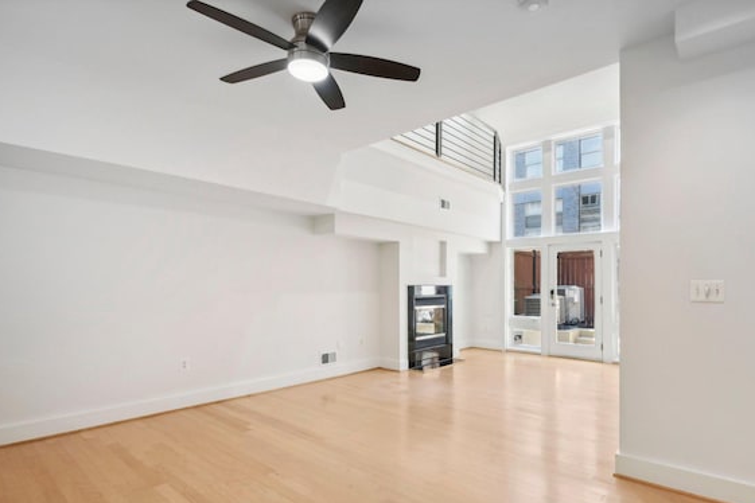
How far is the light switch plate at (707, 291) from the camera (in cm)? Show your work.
Edges: (690, 291), (724, 291)
True size ≈ 20.0 cm
Apparent size = 724 − 690 = 34 px
Focal length ≈ 390 px
Depth = focal length × true size / apparent size = 390 × 20.0 / 34 = 229.4 cm
